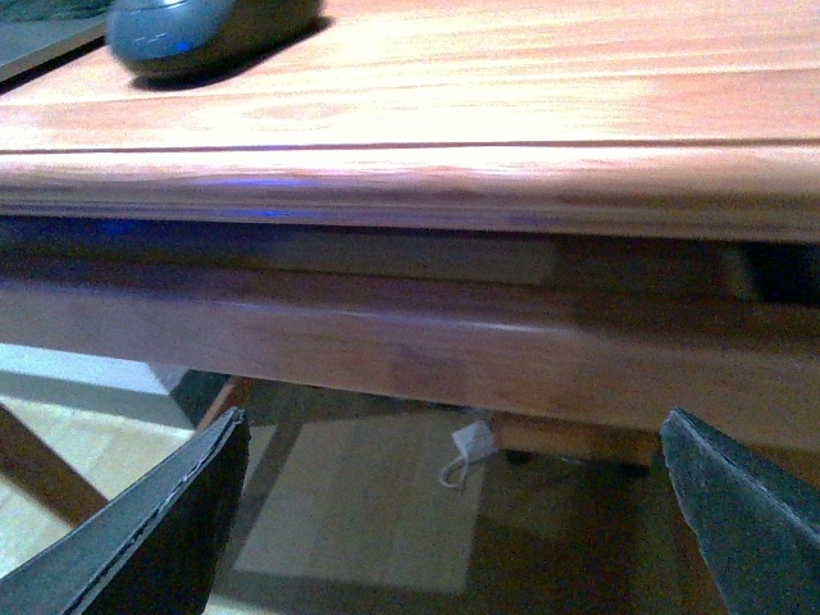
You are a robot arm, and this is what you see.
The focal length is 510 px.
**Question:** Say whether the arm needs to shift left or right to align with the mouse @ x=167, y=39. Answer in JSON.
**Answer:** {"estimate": "left"}

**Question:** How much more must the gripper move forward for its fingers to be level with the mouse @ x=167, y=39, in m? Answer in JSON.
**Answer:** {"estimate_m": 0.154}

